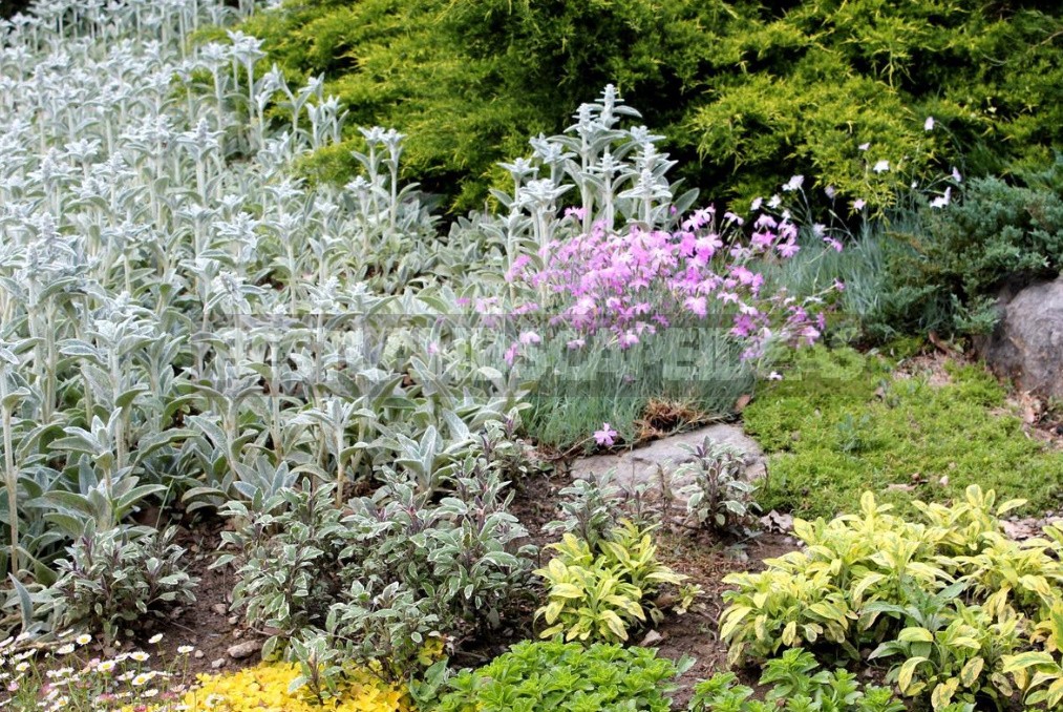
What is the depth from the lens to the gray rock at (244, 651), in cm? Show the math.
Edge pixels: (227, 654), (262, 644)
Physical size parallel to the image plane ≈ 11.6 cm
Apparent size = √((262 - 227)² + (654 - 644)²) = 36 px
Focal length ≈ 1090 px
Distance from the camera = focal length · physical size / apparent size = 1090 · 11.6 / 36 = 351.2 cm
